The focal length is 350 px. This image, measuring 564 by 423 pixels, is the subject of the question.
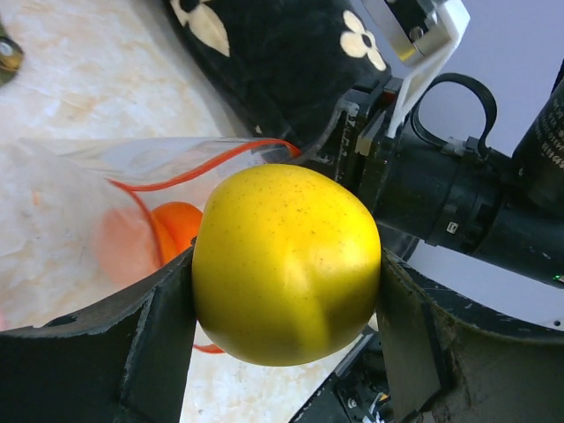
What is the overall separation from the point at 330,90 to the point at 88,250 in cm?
36.2

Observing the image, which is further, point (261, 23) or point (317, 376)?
point (317, 376)

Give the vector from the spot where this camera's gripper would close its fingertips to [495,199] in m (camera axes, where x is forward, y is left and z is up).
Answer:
(0.021, -0.104, 0.025)

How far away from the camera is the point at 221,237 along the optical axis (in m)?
0.11

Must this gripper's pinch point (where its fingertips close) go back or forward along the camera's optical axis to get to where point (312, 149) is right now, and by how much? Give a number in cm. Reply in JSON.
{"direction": "forward", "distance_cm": 5.3}

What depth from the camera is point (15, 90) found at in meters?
0.35

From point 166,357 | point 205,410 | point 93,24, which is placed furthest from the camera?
point 93,24

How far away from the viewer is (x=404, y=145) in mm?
185

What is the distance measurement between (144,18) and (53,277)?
0.39 metres

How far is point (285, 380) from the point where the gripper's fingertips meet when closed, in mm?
370

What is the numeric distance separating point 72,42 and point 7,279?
288mm

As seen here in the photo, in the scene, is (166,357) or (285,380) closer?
(166,357)

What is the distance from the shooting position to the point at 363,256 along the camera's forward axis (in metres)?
0.12

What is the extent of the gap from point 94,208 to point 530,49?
72.9 cm

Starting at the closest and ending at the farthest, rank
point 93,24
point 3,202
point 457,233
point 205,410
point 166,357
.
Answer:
point 166,357, point 457,233, point 3,202, point 205,410, point 93,24

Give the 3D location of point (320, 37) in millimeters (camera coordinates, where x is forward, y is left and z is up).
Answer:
(472, -47, 241)

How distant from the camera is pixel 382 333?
12.8cm

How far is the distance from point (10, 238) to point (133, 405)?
30.4 centimetres

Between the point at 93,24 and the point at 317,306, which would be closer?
the point at 317,306

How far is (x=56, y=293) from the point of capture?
1.021ft

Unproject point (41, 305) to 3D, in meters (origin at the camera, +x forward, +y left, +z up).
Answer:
(0.300, 0.216, -0.082)

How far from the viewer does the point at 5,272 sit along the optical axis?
0.954ft

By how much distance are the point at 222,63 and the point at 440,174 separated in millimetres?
407

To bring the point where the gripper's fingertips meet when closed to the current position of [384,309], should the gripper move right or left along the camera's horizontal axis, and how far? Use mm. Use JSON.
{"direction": "right", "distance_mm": 35}

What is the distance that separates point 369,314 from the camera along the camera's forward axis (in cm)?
12.4

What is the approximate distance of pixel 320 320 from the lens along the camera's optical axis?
10.9 cm

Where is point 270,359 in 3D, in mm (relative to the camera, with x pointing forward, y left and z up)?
(114, 5, -49)
